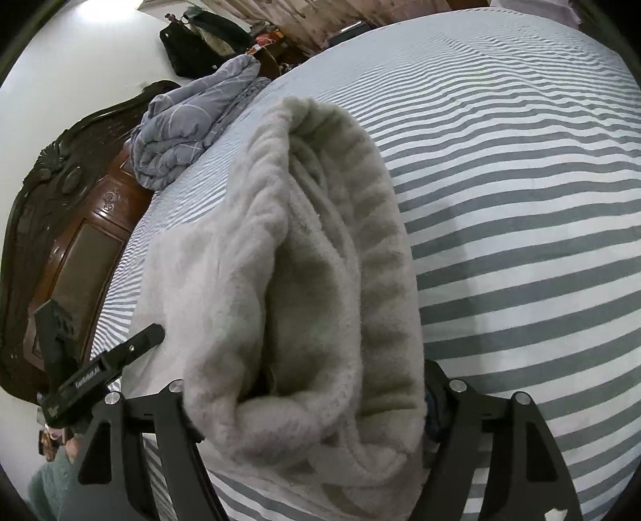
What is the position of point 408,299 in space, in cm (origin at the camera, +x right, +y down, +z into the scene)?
(3.6, 1.1, 9.3)

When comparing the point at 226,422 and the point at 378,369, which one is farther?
the point at 378,369

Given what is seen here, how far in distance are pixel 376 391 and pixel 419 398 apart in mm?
17

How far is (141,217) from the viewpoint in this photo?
0.993m

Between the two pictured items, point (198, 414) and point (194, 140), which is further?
point (194, 140)

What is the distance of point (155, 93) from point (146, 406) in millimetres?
1999

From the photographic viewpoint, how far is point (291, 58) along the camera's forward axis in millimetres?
2092

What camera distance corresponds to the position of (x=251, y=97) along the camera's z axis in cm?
91.8

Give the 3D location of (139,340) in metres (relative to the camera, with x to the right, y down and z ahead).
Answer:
(-0.137, 0.053, 0.149)

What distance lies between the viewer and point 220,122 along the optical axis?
0.798 meters

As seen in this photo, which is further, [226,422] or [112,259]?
[112,259]

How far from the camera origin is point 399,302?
0.094m

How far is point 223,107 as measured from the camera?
31.98 inches

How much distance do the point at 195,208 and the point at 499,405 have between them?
47.7 centimetres

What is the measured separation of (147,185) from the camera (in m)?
0.895

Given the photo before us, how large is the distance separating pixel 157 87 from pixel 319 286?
206.3 centimetres

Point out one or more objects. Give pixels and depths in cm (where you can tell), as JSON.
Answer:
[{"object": "dark carved headboard", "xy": [60, 221]}, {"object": "black bag", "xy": [192, 48]}, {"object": "pants", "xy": [321, 249]}, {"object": "crumpled grey-blue duvet", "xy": [188, 128], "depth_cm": 71.6}]

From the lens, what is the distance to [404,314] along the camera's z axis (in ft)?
0.301
